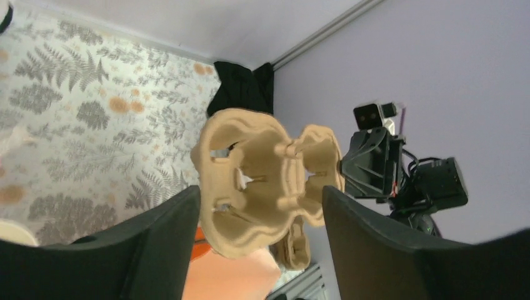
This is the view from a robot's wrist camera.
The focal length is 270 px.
(1) Give the lateral move that would center the gripper on the brown pulp cup carrier at column 249, row 214. In millimeters, please. Roughly is fine.
Solution: Left by 12 mm
(2) Estimate how much forward motion is left before the fingertips draw level with the brown pulp cup carrier at column 249, row 214.
[a] 13 mm
[b] 8 mm
[c] 23 mm
Solution: c
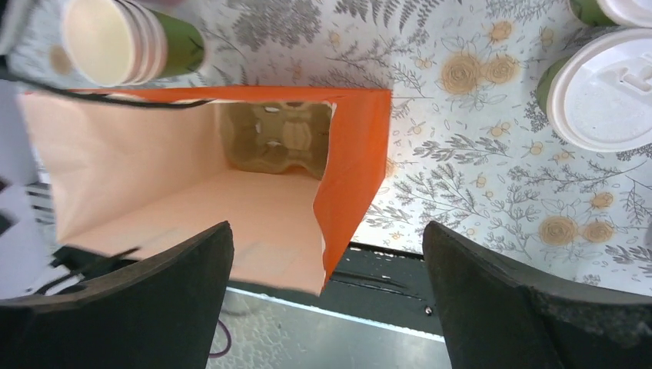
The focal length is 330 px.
(3) Give the lateral move that would center the gripper on the cup at column 617, row 15.
[a] right by 209 mm
[b] left by 209 mm
Solution: a
(4) Estimate how much forward motion is left before the fingertips draw level with the round white plastic lid at column 600, row 88.
[a] 133 mm
[b] 69 mm
Solution: a
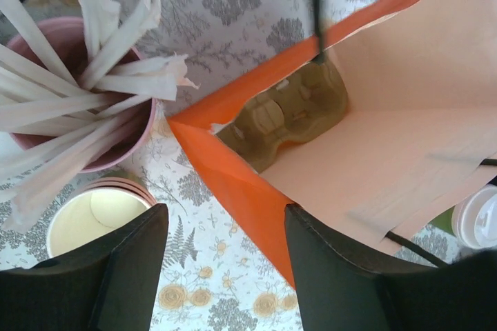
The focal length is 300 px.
(5) Give the lateral move that would center the gripper on the paper bag at column 429, row 62.
[a] right by 187 mm
[b] left by 187 mm
Solution: a
(6) Estimate how much forward motion is left before the fingertips draw level with the cup at column 479, row 218.
[a] 1144 mm
[b] 249 mm
[c] 534 mm
[d] 116 mm
Solution: d
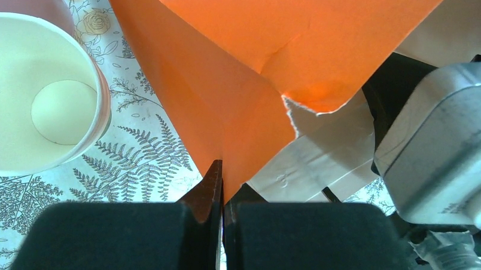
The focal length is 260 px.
(7) Give the lateral move that would center the gripper on the cup at column 41, row 92.
[a] left by 167 mm
[b] right by 167 mm
Solution: a
(8) Estimate how much forward motion is left before the fingertips draw level with the cup at column 41, row 92.
[a] 92 mm
[b] 30 mm
[c] 160 mm
[d] 52 mm
Solution: a
